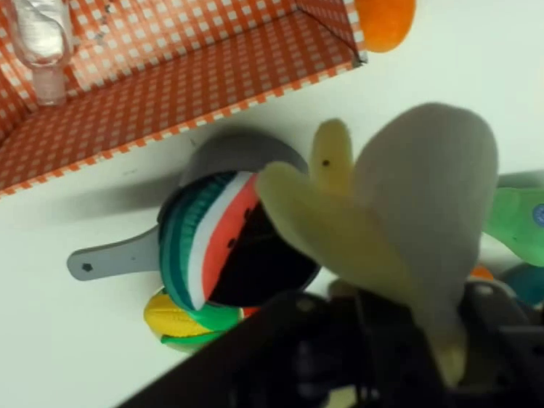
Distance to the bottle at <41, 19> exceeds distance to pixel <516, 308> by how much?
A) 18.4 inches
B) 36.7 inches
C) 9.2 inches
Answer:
C)
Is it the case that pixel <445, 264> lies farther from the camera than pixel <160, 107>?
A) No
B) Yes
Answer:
A)
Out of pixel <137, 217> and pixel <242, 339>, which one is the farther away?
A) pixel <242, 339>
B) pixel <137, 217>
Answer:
B)
